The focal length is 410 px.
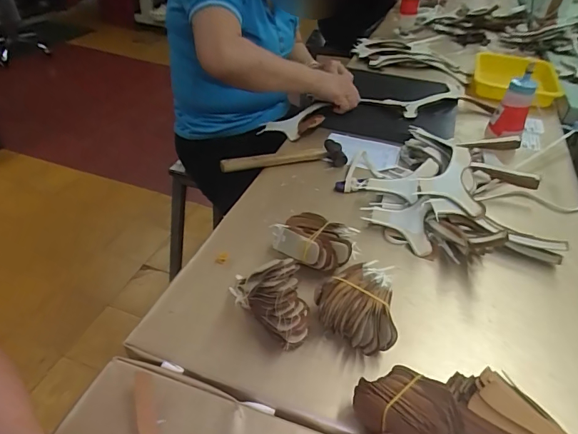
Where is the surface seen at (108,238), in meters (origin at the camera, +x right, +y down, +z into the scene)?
(-0.668, 0.078, 1.526)

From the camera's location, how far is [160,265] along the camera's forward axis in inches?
54.50

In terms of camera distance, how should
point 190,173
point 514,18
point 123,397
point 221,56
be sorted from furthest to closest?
point 514,18, point 190,173, point 221,56, point 123,397

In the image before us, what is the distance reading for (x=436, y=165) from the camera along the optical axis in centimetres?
63.8

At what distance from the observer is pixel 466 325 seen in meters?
0.475

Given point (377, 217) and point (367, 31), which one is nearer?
point (377, 217)

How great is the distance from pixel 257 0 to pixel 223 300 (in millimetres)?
620

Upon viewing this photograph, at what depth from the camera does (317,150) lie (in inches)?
28.28

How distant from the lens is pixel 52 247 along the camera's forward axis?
5.157ft

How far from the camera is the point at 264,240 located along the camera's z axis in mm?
569

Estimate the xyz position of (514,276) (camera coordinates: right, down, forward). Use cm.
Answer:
(29.2, 7.7, 53.4)

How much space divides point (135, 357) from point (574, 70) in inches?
42.89

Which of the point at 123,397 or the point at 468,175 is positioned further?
the point at 468,175

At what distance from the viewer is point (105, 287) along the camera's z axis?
4.609 ft

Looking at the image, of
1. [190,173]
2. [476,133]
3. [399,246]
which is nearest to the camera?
[399,246]

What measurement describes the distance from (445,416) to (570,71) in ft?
3.113

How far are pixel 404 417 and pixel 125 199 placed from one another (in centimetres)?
145.2

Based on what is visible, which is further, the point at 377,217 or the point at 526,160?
the point at 526,160

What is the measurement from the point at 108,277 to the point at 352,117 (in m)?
1.053

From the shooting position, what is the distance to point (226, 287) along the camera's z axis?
50.2 centimetres

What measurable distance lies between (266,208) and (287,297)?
0.236 meters

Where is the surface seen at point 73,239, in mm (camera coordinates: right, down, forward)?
(-815, 85, 1566)

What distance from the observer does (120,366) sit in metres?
0.410
